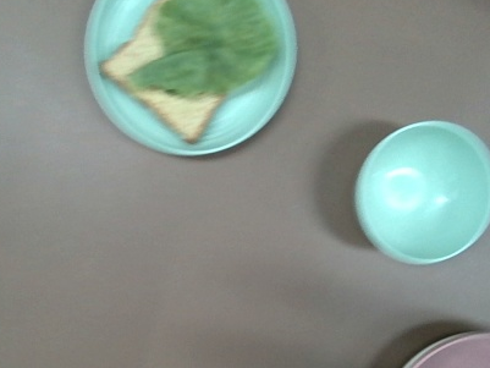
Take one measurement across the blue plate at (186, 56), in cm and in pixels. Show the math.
True size: about 20.7 cm
Endpoints: (84, 56), (296, 56)
Size in the image = 296 - 84 = 212 px
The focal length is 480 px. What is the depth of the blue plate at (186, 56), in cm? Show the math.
Distance from the camera = focal length * true size / size in the image = 480 * 20.7 / 212 = 46.9 cm
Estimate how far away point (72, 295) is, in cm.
50.6
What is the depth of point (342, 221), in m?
0.507
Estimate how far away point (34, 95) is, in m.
0.482
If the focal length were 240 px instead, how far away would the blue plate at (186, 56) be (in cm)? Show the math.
Distance from the camera = focal length * true size / size in the image = 240 * 20.7 / 212 = 23.4 cm
